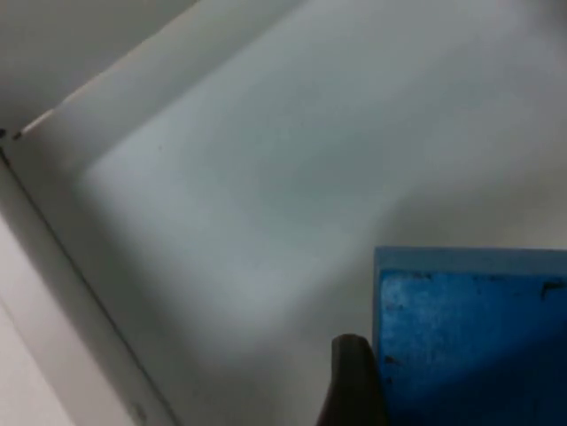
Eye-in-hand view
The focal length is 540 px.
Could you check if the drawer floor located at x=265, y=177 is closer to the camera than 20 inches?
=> yes
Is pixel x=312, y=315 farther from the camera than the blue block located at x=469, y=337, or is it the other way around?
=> pixel x=312, y=315
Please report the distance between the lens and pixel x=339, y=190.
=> 7.8 inches
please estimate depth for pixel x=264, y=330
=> 7.4 inches
